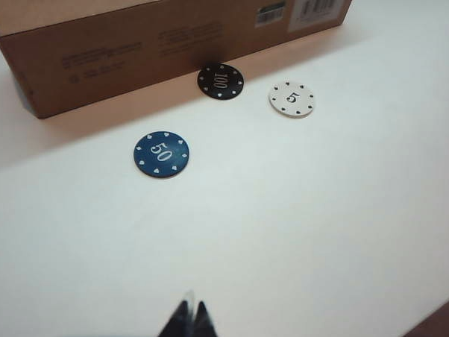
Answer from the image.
jaw tips to the box @ (76, 54) forward along the approach axis - 16.7 cm
Aim at the box @ (76, 54) image vertical direction - Up
gripper lateral delta to the box @ (76, 54) - 8.8 cm to the left
